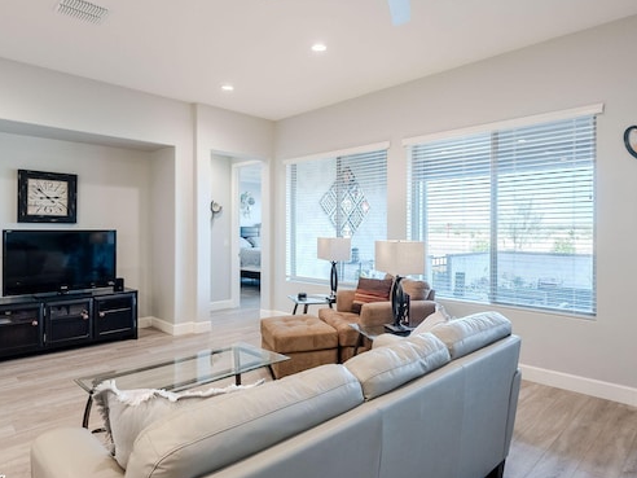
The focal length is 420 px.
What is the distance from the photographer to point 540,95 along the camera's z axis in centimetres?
367

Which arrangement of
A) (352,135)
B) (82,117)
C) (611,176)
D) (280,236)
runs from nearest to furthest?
(611,176), (82,117), (352,135), (280,236)

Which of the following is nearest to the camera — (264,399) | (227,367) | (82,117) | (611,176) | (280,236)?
(264,399)

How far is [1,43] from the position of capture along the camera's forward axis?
352 cm

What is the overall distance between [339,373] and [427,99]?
3.75 meters

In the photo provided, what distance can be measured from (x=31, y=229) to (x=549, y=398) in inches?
205

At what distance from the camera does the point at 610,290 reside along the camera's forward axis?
336 centimetres

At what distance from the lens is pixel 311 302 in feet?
15.3

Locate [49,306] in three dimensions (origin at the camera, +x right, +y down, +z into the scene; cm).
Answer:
(-279, 70, 431)

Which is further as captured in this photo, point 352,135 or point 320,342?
point 352,135

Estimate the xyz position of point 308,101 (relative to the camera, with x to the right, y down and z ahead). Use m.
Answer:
(-0.13, -1.73, 5.26)

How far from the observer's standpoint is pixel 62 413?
297cm

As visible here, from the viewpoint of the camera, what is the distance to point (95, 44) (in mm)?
3559

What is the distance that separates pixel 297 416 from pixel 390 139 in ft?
13.3

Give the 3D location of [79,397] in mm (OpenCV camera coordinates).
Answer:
(-1873, 1237, 3276)

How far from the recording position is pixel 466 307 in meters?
4.17

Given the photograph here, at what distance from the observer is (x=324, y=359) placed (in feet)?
12.1

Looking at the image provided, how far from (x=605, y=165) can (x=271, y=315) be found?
4.38 m

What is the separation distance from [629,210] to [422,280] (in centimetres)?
186

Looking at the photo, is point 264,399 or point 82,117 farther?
point 82,117

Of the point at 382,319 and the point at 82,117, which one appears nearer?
the point at 382,319

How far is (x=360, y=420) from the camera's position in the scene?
128cm

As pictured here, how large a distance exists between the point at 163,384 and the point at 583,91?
3803mm
